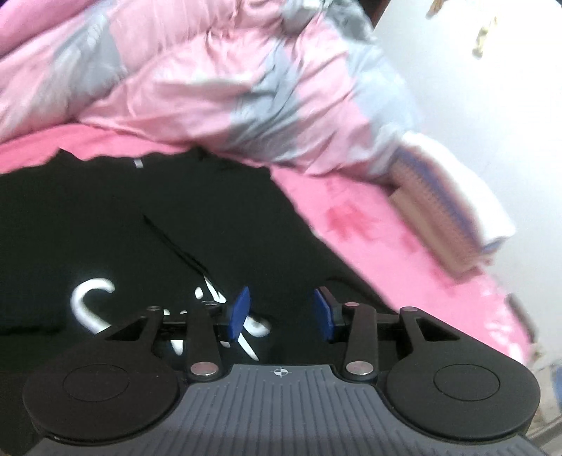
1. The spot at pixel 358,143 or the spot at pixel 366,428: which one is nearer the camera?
The spot at pixel 366,428 is in front.
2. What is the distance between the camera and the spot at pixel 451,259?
The spot at pixel 451,259 sits about 43.4 cm away.
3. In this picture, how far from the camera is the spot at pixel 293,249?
The camera is 35.0 cm from the spot at pixel 293,249.
